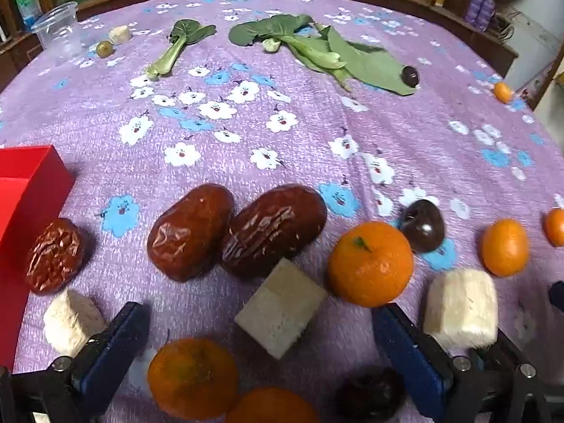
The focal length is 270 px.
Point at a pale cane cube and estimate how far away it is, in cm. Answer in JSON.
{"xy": [280, 307], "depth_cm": 8.7}
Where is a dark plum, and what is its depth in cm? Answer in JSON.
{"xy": [369, 393], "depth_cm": 8.0}
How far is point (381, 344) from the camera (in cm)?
10.0
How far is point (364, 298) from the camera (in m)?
0.102
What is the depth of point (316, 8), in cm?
34.9
